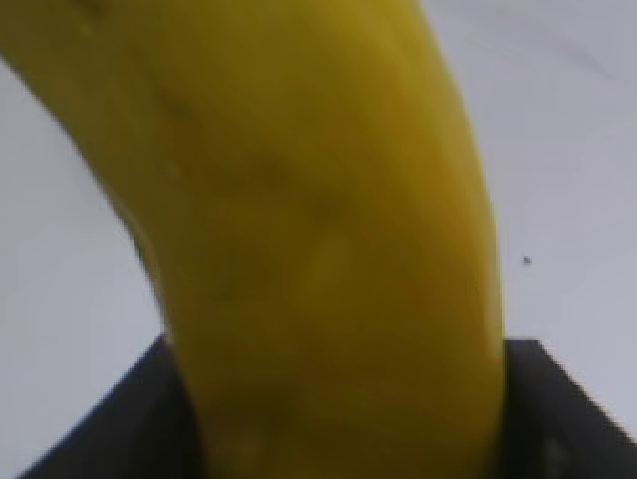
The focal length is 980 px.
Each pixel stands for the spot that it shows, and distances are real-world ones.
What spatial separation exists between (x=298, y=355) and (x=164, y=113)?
26 millimetres

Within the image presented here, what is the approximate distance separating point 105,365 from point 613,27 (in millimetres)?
185

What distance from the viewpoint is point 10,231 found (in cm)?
29.8

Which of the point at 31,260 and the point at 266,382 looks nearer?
the point at 266,382

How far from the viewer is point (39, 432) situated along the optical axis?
0.312 metres

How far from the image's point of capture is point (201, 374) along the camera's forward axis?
0.094m

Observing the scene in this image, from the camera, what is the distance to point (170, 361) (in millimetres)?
109

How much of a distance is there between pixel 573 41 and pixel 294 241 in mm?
225

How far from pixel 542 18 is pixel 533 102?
0.083ft

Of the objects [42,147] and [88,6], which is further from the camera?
[42,147]

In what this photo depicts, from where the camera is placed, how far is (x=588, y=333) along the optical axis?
0.307 metres

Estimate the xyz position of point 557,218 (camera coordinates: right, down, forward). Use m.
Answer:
(0.073, -0.006, 0.299)

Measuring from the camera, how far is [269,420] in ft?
0.309

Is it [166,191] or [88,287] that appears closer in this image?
[166,191]

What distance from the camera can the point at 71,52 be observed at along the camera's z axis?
0.079 meters

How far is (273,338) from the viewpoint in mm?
90

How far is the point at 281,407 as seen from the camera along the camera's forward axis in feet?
0.306

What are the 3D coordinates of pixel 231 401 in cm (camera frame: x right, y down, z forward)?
(-0.8, 1.5, 9.4)

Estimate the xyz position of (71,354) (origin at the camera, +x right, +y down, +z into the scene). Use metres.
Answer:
(-0.075, 0.035, 0.307)

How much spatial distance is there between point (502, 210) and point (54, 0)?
234mm

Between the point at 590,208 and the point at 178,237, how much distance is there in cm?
23.3
